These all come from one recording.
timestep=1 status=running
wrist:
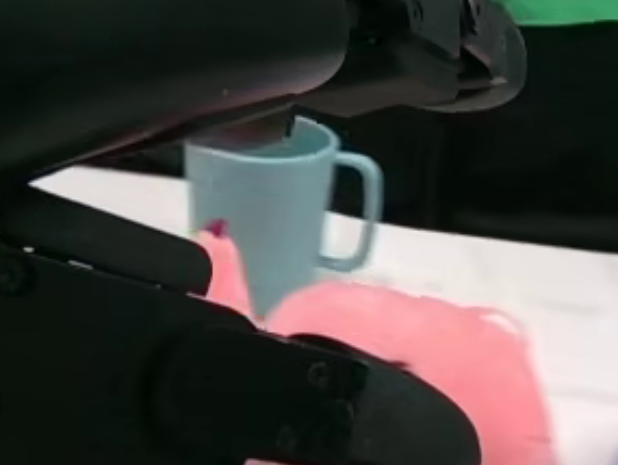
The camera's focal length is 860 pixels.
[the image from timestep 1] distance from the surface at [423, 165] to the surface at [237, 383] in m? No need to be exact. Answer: 0.91
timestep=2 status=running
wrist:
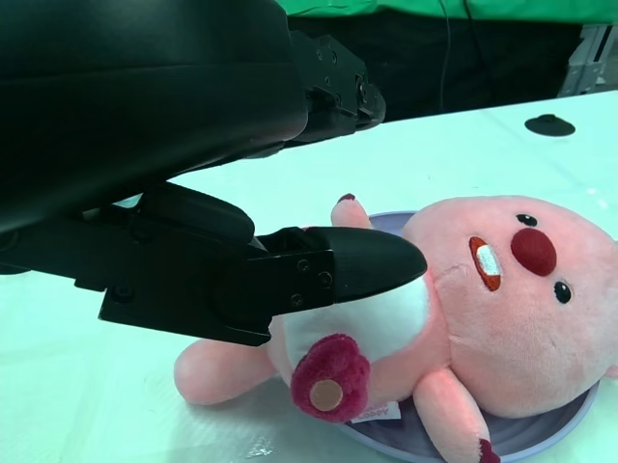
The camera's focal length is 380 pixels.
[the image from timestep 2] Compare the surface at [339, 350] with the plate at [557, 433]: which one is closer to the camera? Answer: surface at [339, 350]
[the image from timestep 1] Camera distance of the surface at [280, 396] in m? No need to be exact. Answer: 0.11
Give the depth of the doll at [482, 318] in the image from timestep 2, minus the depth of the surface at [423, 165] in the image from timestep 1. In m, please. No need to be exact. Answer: -0.82
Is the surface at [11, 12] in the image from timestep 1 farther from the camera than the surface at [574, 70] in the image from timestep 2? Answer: no
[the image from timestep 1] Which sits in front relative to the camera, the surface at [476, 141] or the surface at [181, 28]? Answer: surface at [181, 28]
